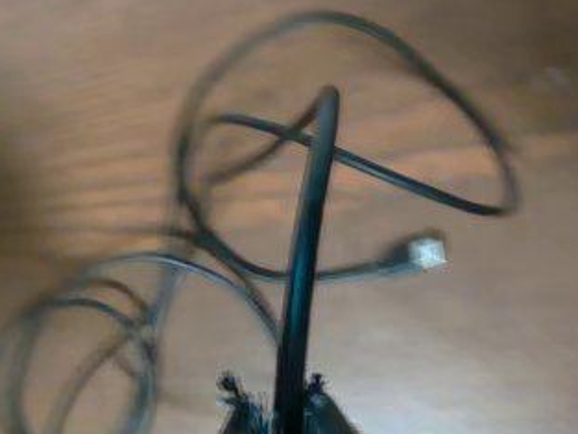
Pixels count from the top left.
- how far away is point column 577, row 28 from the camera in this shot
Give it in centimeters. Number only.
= 30.8
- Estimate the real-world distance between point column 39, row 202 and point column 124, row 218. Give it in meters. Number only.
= 0.065
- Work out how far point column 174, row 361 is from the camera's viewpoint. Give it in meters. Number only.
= 0.345
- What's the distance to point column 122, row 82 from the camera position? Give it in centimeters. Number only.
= 37.9
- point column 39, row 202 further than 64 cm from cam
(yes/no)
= No
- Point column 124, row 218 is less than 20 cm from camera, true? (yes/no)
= No
